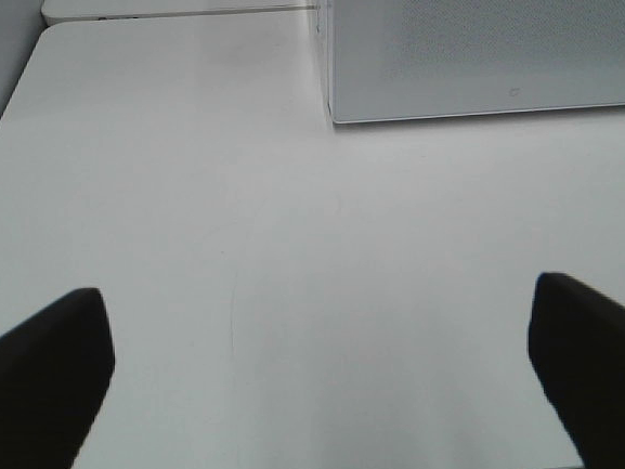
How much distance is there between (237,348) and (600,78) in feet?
1.326

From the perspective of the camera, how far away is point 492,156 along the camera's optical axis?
49.6 cm

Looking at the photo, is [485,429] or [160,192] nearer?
[485,429]

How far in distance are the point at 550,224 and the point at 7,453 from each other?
43.6cm

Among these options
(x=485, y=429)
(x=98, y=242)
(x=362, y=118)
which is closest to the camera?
(x=485, y=429)

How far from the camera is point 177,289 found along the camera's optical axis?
421 millimetres

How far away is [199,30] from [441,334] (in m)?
0.474

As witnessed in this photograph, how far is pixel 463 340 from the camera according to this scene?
15.14 inches

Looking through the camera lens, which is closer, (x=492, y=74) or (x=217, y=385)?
(x=217, y=385)

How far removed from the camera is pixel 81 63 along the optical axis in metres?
0.615

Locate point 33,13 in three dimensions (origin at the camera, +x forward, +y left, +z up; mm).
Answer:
(659, 344, 273)

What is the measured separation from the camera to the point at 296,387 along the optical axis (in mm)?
369

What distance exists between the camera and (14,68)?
0.605 meters

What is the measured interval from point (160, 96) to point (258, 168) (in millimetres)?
157

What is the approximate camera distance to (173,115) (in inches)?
21.76

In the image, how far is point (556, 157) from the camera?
492 millimetres

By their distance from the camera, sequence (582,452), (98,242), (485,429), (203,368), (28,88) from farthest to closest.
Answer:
1. (28,88)
2. (98,242)
3. (203,368)
4. (485,429)
5. (582,452)

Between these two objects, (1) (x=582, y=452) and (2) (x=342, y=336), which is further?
(2) (x=342, y=336)

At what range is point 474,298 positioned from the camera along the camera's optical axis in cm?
40.5

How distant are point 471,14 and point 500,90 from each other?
0.092m

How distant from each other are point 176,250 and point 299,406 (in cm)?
16.7

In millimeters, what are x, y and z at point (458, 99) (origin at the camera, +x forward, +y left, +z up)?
(498, -138, 128)

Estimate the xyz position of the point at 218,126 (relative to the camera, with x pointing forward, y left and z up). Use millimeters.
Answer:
(539, 95, 110)
